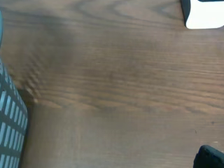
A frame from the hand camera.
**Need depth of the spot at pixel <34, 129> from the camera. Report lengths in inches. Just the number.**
17.0

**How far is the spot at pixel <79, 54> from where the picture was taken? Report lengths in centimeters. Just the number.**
49.8

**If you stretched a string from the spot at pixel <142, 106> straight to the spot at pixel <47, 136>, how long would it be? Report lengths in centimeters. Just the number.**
19.3

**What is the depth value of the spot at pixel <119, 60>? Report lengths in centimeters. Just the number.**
49.7

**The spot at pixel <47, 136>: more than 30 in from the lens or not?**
No

